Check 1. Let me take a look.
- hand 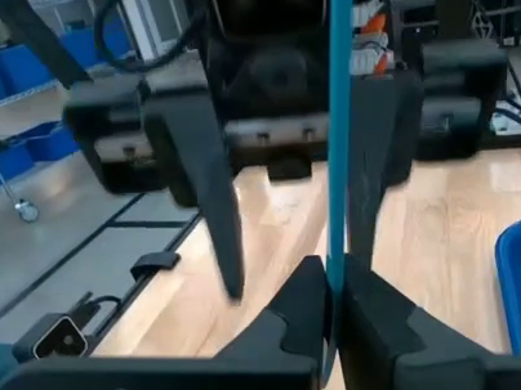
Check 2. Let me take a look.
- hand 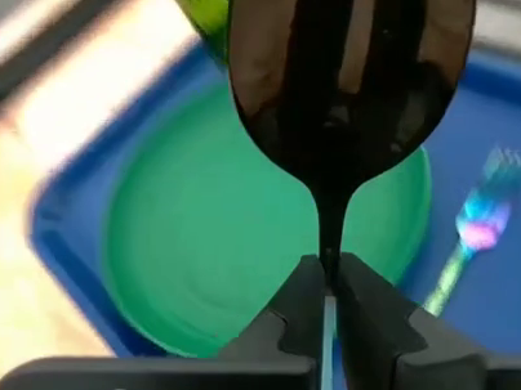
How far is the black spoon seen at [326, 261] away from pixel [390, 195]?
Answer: Approximately 210mm.
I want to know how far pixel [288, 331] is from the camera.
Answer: Approximately 65mm.
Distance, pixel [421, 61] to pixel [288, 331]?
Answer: Approximately 56mm.
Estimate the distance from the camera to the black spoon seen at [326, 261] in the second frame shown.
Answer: Approximately 97mm.
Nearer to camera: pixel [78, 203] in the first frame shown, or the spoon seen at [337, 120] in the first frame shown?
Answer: The spoon seen at [337, 120] in the first frame shown.
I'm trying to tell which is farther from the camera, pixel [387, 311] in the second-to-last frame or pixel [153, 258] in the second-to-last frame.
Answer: Pixel [153, 258] in the second-to-last frame.
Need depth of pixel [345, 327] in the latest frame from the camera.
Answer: Approximately 83mm.
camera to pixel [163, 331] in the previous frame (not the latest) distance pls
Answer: Approximately 393mm.
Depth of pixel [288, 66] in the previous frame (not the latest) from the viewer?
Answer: Approximately 172mm.
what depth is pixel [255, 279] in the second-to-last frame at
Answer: Approximately 428mm.
